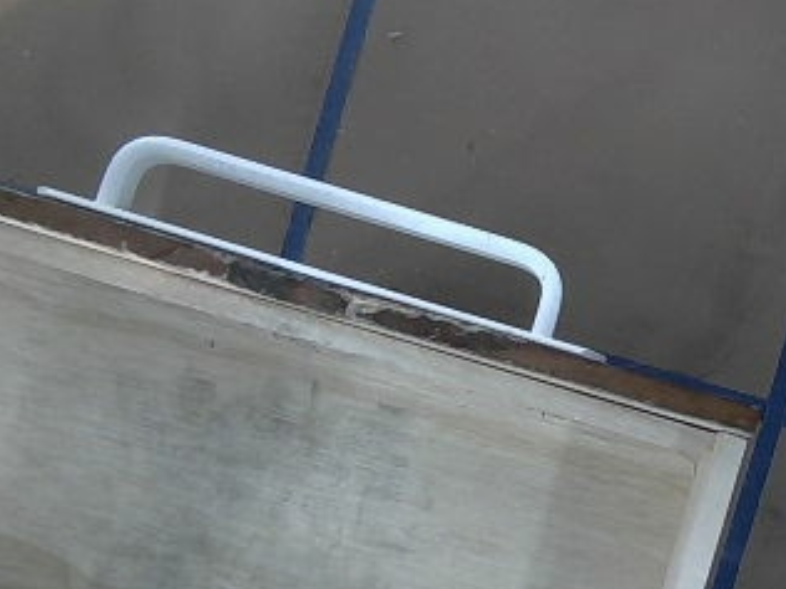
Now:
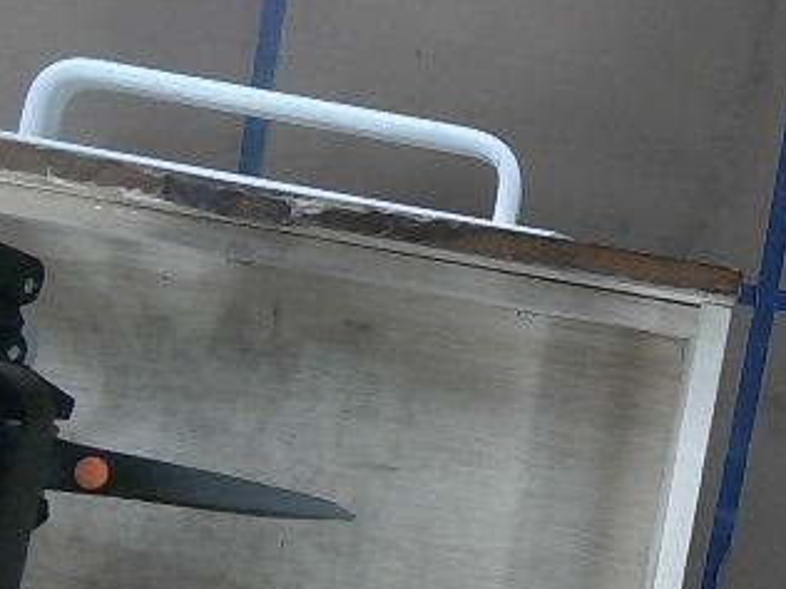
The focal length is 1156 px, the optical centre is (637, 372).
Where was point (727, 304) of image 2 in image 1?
[744, 436]
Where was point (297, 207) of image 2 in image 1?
[353, 304]
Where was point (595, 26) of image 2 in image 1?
[641, 139]
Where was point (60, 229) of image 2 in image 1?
[122, 292]
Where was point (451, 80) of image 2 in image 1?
[498, 174]
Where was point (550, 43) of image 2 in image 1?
[597, 150]
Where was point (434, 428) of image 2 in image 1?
[450, 515]
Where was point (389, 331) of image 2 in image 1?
[418, 418]
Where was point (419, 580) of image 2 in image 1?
out of view
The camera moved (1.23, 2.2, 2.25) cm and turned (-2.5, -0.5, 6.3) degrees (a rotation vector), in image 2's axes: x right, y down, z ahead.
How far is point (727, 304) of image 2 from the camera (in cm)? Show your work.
Same point in image 1: (744, 436)
Lens distortion: small
Without the rotation = (744, 436) rotated by (2.5, 0.5, -6.3) degrees = (758, 373)
Shift in y = 373 - 304 = 69 px
Pixels from centre = 373 - 372 = 1 px
Depth = (focal length * move down - pixels from centre * move ahead) / shift = (1156 * 2.2 - 1 * 2.25) / 69 = (2543.2 - 2.25) / 69 = 2540.95 / 69 = 36.8 cm
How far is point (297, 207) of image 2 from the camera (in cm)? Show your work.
Same point in image 1: (353, 304)
Lens distortion: small
Without the rotation = (353, 304) rotated by (2.5, 0.5, -6.3) degrees = (354, 285)
Shift in y = 285 - 207 = 78 px
Pixels from centre = 285 - 372 = -87 px
Depth = (focal length * move down - pixels from centre * move ahead) / shift = (1156 * 2.2 - (-87) * 2.25) / 78 = (2543.2 - (-195.75)) / 78 = 2738.95 / 78 = 35.1 cm
